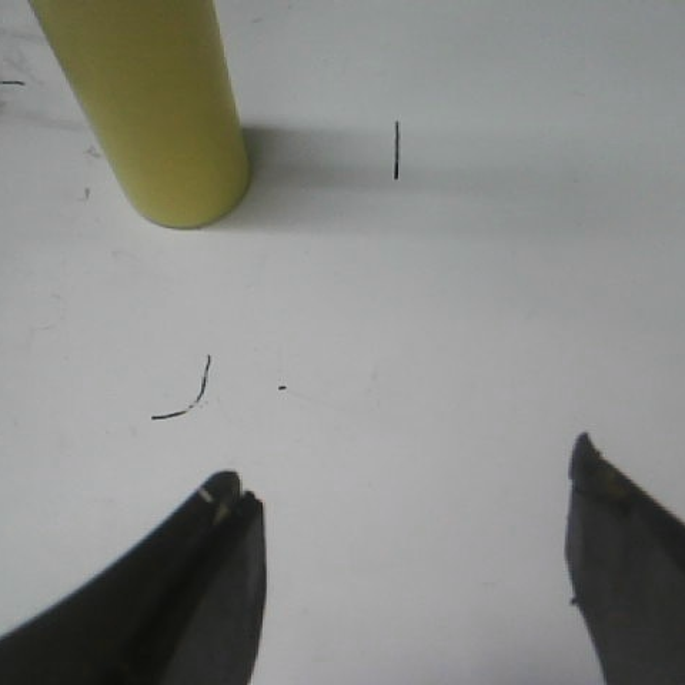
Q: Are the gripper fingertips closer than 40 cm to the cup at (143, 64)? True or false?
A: True.
